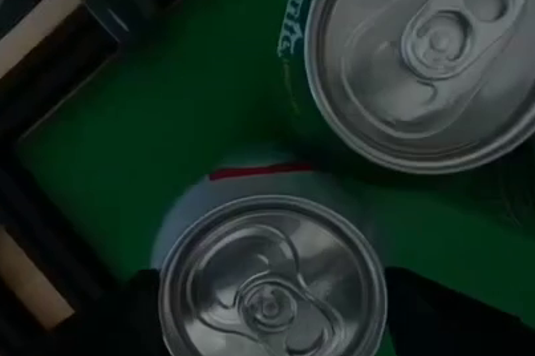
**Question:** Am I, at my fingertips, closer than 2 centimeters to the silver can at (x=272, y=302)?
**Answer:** yes

